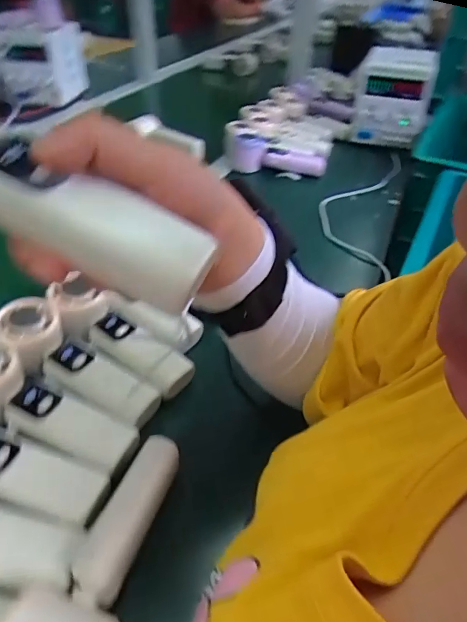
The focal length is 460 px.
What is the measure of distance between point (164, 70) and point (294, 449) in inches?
51.69

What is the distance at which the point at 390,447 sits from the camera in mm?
227

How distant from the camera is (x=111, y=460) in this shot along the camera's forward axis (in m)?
0.344

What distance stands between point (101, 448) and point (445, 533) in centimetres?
24.9

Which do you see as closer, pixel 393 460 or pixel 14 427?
pixel 393 460

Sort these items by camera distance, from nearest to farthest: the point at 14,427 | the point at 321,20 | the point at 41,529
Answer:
1. the point at 41,529
2. the point at 14,427
3. the point at 321,20

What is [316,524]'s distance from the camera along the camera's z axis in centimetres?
23.0

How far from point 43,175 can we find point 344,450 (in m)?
0.201

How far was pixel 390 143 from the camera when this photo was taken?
85.1cm

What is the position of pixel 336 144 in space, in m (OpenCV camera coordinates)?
(0.196, -0.315, 0.865)

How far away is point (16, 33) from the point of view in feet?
3.147

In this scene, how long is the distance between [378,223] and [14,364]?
1.829 ft

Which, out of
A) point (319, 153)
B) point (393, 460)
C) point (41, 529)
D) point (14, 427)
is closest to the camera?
point (393, 460)

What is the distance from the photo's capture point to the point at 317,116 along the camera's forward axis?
0.969m

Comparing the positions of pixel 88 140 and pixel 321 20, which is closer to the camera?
pixel 88 140

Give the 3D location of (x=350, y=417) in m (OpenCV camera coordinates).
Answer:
(0.068, 0.062, 0.264)

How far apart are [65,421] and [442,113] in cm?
96.9

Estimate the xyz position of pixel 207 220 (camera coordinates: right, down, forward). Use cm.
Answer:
(-1.3, -4.6, 23.1)

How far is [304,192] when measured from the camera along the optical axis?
0.809 meters

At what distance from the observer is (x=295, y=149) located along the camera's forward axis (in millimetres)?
824

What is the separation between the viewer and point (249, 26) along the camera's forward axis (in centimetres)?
200.8

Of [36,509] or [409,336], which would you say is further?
[36,509]
